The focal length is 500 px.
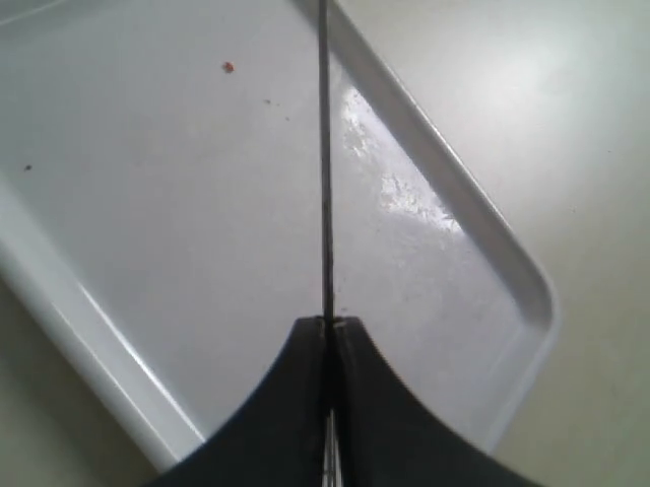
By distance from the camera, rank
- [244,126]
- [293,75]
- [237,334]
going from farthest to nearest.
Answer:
[293,75] → [244,126] → [237,334]

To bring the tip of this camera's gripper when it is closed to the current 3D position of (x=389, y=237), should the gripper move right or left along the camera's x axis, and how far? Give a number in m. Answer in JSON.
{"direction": "right", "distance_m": 0.030}

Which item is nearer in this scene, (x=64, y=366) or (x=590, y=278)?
(x=64, y=366)

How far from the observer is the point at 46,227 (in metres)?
0.172

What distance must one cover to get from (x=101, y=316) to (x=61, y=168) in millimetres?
55

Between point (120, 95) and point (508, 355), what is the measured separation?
8.34 inches

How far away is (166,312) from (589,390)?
0.222 metres

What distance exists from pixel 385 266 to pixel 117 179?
120mm

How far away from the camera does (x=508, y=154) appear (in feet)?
0.972

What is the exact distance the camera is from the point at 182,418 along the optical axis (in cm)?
17.2

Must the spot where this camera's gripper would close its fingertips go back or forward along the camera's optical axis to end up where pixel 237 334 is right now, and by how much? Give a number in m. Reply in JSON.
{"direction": "forward", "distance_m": 0.071}

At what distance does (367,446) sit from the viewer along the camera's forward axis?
2.63 inches

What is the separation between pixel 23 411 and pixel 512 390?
203 millimetres

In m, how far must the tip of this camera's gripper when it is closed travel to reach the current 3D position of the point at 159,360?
0.082

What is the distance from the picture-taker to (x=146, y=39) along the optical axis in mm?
212

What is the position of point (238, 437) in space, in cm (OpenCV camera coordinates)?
(-1.2, 3.0, 7.0)

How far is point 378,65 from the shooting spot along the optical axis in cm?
26.5

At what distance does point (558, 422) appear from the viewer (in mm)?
249

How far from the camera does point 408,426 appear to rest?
72mm

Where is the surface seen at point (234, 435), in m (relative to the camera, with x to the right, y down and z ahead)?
(-0.012, 0.030, 0.070)

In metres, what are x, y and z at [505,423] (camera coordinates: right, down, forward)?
(0.084, 0.094, 0.233)

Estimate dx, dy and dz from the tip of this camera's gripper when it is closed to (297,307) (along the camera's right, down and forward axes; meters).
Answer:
(-0.012, 0.004, 0.085)

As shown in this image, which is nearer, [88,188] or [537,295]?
[88,188]

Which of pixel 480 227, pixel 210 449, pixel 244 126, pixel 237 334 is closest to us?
pixel 210 449

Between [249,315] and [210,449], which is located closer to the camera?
[210,449]

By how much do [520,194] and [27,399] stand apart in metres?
0.255

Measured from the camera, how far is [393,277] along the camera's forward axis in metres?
0.231
